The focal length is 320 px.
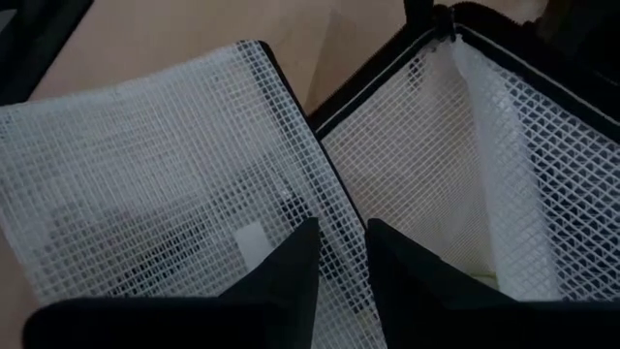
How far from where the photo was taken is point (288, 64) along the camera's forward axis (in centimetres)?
19.3

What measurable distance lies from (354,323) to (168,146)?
0.12m

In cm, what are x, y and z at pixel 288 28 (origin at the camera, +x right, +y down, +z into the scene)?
(-1.5, -9.3, 19.8)

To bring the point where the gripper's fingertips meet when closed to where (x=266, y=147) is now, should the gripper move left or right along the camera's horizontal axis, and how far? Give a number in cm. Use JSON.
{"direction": "left", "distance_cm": 3.2}

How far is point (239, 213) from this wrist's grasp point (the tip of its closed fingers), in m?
0.05

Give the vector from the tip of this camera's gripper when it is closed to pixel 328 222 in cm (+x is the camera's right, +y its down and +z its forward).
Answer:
(-0.3, 0.2, 3.0)

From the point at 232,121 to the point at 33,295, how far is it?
104 mm

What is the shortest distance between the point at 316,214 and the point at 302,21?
0.13m

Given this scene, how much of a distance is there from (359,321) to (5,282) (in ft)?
0.46

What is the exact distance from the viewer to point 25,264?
12.0 cm

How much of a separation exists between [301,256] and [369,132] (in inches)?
3.79

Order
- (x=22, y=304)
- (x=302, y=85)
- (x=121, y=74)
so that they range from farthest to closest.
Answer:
1. (x=302, y=85)
2. (x=121, y=74)
3. (x=22, y=304)

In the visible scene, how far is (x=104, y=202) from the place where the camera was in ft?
0.43

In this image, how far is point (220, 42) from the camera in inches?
6.95

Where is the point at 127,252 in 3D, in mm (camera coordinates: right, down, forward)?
(-77, 32, 130)

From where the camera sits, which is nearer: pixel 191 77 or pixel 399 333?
pixel 399 333

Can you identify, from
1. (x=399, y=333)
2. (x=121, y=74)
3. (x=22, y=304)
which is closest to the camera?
(x=399, y=333)

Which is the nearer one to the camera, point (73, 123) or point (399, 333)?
point (399, 333)

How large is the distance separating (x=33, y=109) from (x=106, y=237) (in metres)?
0.06

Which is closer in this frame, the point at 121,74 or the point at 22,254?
the point at 22,254

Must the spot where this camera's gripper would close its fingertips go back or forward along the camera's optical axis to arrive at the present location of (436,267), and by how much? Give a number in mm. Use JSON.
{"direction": "back", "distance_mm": 40}

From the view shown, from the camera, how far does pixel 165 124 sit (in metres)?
0.15

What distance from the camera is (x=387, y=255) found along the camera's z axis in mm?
79

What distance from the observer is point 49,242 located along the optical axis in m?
0.12

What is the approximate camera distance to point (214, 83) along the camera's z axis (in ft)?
0.51

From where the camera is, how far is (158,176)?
139 mm

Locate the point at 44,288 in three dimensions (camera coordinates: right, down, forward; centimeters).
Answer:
(-10.4, 4.4, 12.1)
